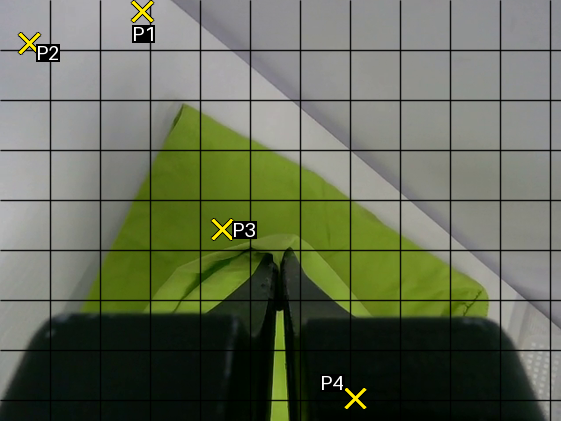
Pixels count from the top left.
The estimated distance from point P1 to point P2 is 10 cm.
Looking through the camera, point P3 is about 35 cm away.
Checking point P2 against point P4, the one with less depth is point P4.
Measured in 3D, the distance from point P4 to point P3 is 32 cm.
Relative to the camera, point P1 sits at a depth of 32 cm.
